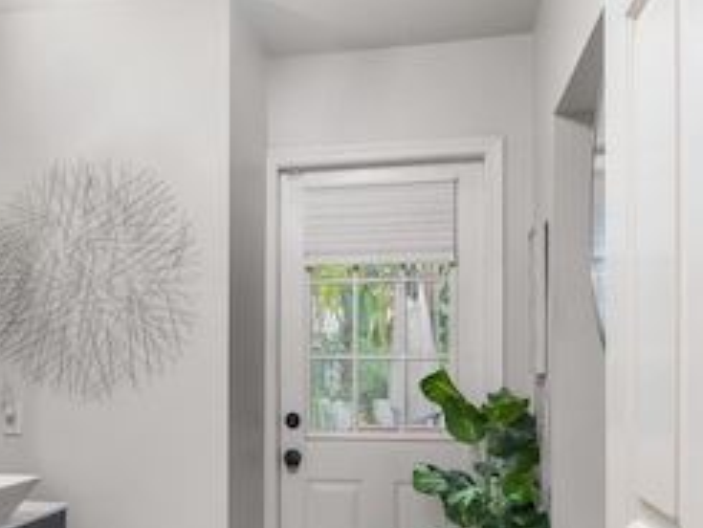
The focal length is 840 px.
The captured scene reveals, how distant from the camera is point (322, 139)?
3458mm

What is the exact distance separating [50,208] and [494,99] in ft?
5.65

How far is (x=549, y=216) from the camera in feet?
9.56

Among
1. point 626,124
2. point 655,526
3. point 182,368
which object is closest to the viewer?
point 655,526

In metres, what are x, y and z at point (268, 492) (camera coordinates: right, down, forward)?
(-0.34, 0.93, 3.28)

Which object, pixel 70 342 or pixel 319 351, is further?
pixel 319 351

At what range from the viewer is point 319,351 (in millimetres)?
3408

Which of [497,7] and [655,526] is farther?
[497,7]

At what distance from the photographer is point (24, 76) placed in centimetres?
296

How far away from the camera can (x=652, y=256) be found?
3.00 ft

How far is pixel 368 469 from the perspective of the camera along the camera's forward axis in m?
3.32

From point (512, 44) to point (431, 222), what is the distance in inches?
28.2

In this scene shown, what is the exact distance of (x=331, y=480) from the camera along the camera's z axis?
3333 mm

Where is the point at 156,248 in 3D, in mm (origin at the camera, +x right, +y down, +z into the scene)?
(-674, -49, 2820)

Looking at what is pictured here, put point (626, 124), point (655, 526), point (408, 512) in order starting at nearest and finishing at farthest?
point (655, 526) → point (626, 124) → point (408, 512)

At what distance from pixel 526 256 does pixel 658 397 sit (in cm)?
245

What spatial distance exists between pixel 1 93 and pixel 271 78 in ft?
3.52

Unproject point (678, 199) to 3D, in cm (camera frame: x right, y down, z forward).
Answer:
(29, -5, 83)

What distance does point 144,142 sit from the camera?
2874 mm

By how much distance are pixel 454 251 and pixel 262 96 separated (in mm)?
971

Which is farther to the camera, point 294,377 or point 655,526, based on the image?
point 294,377

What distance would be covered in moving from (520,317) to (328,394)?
31.4 inches

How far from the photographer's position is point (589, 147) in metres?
2.88
